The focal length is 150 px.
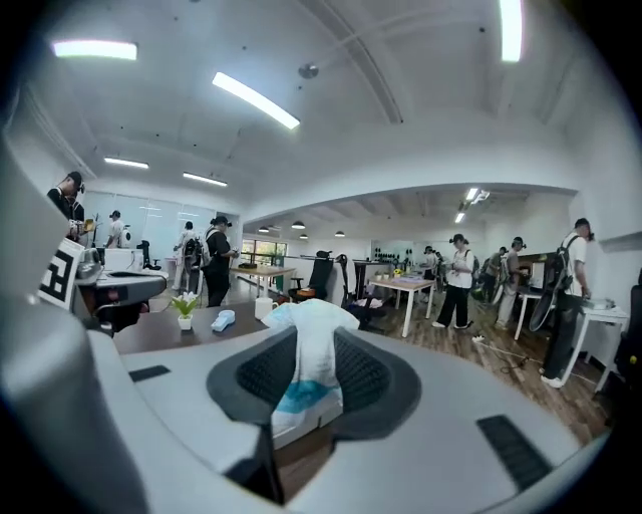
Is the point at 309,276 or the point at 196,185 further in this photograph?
the point at 196,185

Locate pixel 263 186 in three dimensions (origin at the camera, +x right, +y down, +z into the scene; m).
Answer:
(-1.872, -2.231, 4.579)

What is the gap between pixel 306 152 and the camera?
3.309m

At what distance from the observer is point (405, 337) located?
1.896 metres

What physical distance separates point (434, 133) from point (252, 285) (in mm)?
5792

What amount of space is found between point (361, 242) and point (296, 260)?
2795mm

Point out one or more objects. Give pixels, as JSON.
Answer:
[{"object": "white packet", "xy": [305, 351]}]

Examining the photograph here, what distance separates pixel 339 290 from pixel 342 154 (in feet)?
8.555

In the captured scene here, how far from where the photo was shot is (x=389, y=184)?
6.930 feet

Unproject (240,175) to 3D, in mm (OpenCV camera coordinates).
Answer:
(-2823, -2784, 4644)

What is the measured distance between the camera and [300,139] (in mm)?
2927

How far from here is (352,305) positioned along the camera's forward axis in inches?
77.08

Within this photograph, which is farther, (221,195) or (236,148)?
(221,195)

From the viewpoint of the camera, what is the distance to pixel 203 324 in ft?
1.746

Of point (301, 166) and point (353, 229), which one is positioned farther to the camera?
point (353, 229)

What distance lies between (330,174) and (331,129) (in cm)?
96.5

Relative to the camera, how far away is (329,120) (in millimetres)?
2342

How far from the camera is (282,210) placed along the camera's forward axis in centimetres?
381.9
